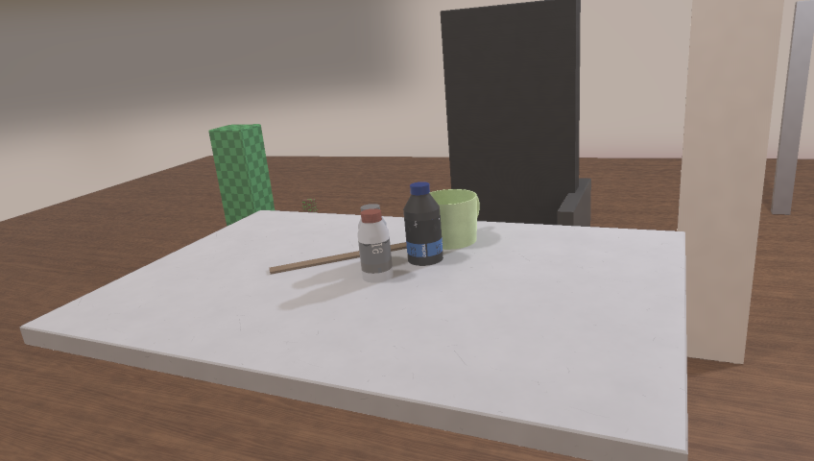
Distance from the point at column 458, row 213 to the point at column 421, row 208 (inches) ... 3.4
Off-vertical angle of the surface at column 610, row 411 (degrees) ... 90
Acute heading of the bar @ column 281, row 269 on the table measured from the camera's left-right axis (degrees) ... 17
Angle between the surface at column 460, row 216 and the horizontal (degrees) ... 88
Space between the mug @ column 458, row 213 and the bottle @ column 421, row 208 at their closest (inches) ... 0.6
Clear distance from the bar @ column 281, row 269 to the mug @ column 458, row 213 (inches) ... 0.3
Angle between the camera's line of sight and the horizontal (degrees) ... 19
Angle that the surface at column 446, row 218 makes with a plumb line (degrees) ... 2
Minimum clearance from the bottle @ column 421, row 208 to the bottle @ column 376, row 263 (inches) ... 1.6
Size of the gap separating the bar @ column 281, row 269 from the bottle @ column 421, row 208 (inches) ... 1.3
